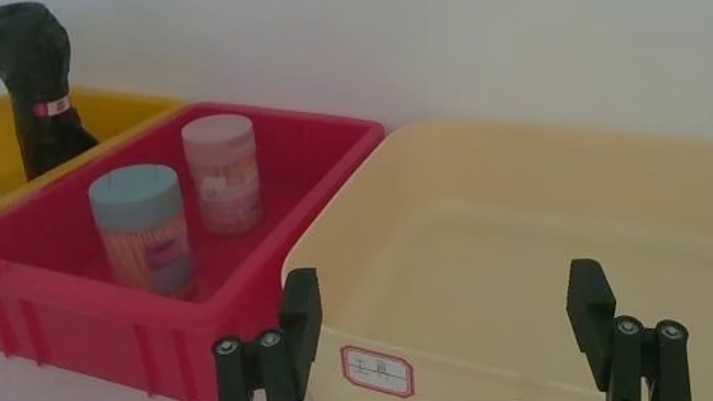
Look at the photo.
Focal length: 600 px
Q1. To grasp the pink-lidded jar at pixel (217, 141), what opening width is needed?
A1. 45 mm

